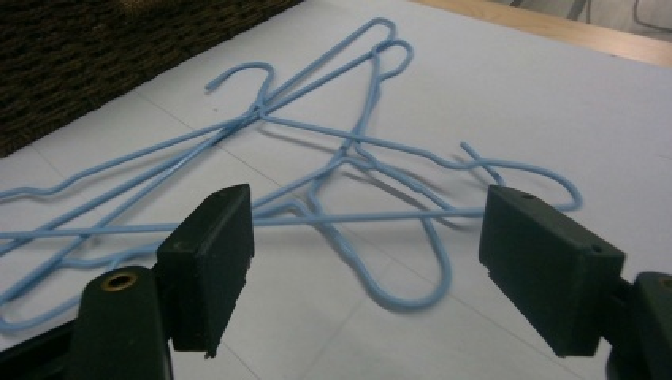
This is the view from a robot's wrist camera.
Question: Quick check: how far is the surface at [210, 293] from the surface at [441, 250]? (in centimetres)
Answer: 15.7

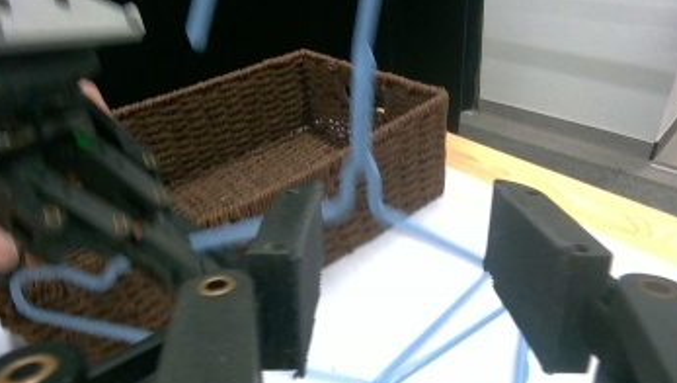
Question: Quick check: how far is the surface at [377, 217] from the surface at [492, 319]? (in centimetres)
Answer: 14.4

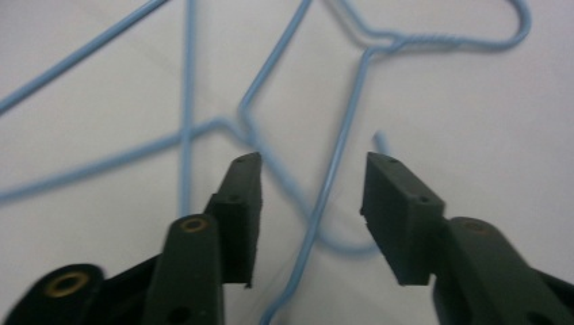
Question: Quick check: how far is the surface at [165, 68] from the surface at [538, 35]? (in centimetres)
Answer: 21.4

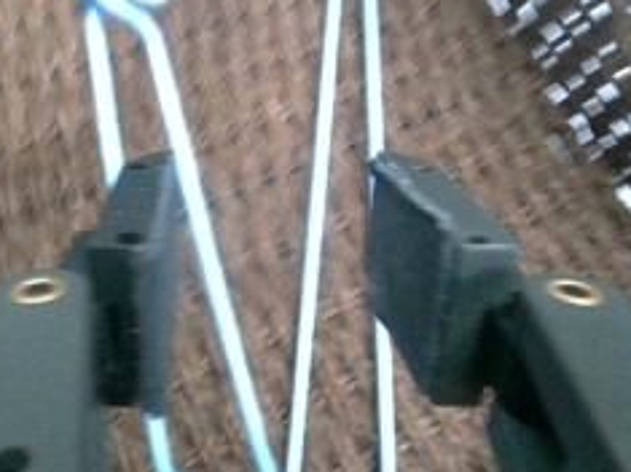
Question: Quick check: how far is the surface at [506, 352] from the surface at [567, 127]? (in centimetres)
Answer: 19.3

